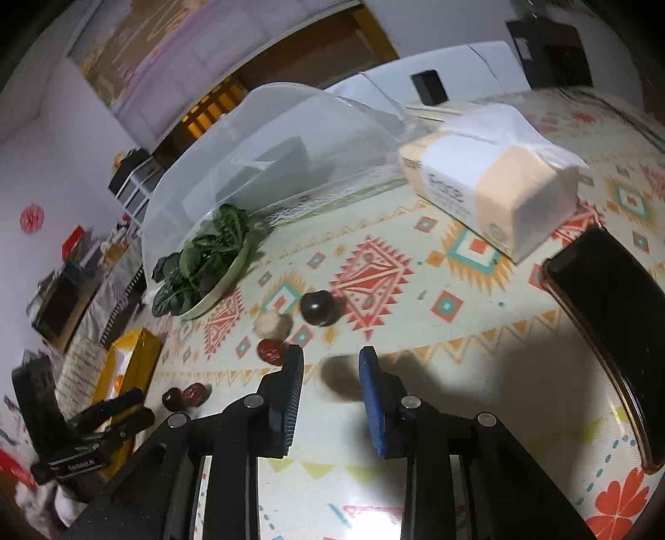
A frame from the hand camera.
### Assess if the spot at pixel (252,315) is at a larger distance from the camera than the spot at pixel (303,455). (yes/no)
yes

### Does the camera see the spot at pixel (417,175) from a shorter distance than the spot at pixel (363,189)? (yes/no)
yes

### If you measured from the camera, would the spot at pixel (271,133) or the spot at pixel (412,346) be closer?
Going with the spot at pixel (412,346).

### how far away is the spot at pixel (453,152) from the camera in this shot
I'd say 15.3 cm.

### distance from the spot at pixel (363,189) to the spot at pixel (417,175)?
Approximately 9.3 cm.

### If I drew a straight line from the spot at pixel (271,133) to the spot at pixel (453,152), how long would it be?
Looks like 27.0 cm.

